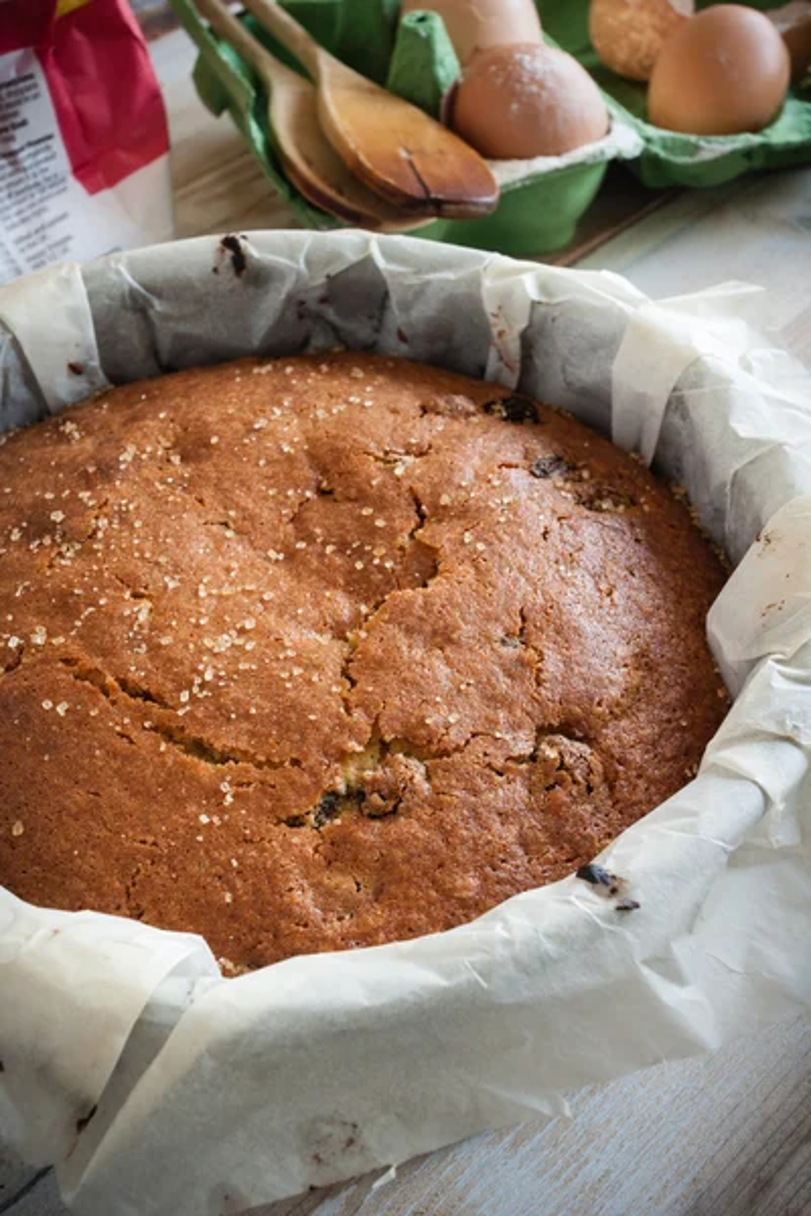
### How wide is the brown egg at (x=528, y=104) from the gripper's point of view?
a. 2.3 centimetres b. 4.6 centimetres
b. 4.6 centimetres

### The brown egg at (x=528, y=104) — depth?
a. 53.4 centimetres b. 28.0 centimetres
a. 53.4 centimetres

